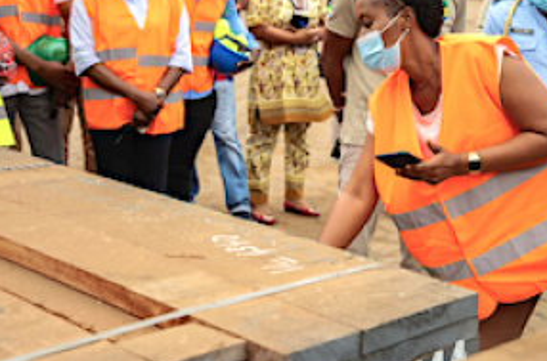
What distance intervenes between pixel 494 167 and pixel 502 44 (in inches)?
14.2

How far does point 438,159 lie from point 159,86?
234 centimetres

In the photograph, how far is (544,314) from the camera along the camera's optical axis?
202 inches

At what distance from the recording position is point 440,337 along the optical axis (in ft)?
7.30

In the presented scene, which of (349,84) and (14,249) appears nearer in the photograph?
(14,249)

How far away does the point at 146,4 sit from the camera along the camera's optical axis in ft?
15.7

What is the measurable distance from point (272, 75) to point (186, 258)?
14.2ft

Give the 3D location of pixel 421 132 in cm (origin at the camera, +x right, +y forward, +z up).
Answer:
(44, 294, 14)

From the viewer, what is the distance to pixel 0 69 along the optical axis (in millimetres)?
4115

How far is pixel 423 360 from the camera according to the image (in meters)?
2.20

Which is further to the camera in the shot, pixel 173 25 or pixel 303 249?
pixel 173 25

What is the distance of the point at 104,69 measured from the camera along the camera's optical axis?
4.72m

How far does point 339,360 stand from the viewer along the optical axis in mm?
1990

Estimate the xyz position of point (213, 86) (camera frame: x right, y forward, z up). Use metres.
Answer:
(-0.34, 5.69, 0.53)

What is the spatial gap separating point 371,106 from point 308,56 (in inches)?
153

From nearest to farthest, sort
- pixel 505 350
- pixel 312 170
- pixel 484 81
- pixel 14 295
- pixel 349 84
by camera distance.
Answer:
pixel 505 350 → pixel 14 295 → pixel 484 81 → pixel 349 84 → pixel 312 170

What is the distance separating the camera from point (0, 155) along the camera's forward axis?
3843mm

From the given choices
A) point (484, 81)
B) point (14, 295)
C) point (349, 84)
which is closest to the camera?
point (14, 295)

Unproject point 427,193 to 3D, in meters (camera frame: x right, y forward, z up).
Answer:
(0.46, 2.94, -0.04)

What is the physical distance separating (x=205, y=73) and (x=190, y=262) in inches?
124

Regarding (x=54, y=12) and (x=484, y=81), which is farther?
(x=54, y=12)

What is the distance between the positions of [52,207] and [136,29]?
6.16 feet

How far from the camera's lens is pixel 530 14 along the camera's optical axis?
4299 mm
